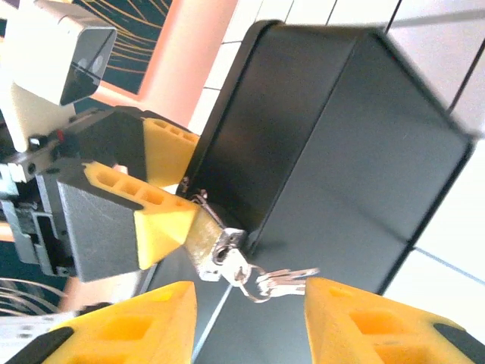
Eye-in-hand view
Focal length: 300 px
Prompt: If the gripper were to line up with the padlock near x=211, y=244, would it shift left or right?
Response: Left!

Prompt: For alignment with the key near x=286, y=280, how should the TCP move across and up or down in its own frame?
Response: Move 1.9cm to the right and 3.6cm down.

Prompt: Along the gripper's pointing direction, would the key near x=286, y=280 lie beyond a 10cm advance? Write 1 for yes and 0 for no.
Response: 0

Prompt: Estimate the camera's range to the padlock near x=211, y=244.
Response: The depth is 14.1cm.

